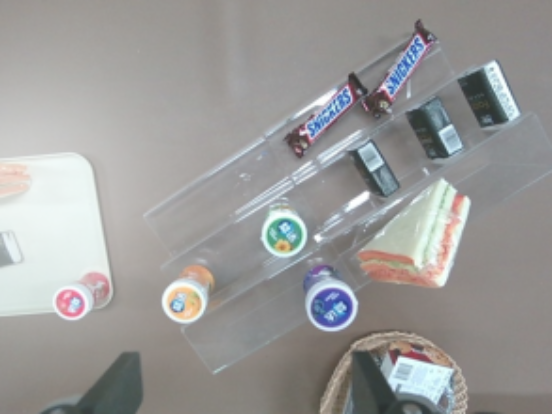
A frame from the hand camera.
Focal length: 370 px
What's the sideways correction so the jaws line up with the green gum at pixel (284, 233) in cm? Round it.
2 centimetres to the right
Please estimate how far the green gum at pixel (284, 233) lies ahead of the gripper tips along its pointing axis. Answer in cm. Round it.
around 30 centimetres
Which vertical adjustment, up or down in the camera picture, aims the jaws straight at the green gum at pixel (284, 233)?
up
